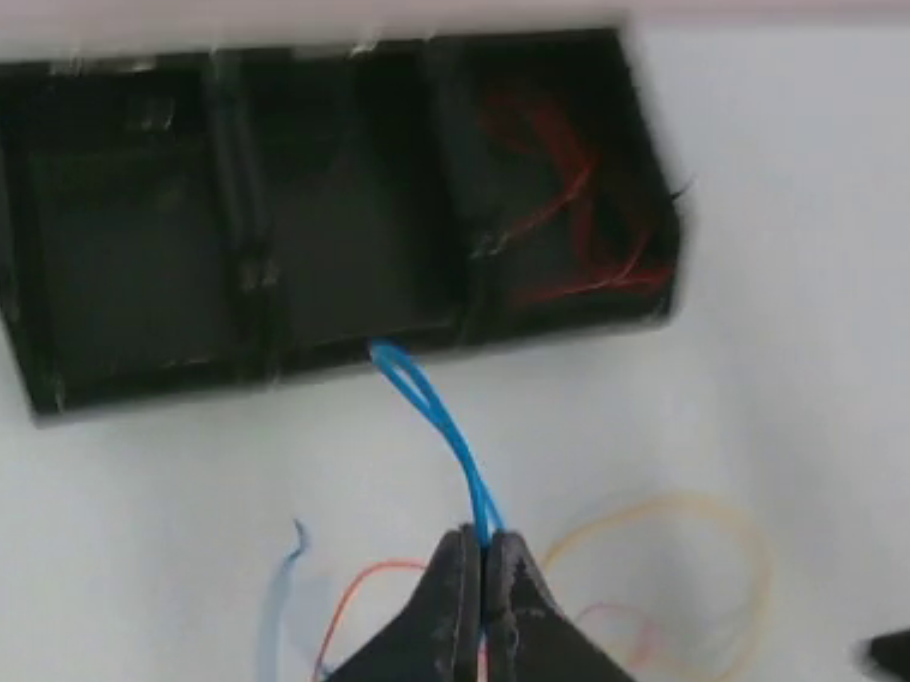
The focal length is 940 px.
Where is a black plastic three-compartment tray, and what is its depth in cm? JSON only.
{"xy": [217, 217], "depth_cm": 51.0}
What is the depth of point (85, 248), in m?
0.53
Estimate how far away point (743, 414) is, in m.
0.60
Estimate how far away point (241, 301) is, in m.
0.49
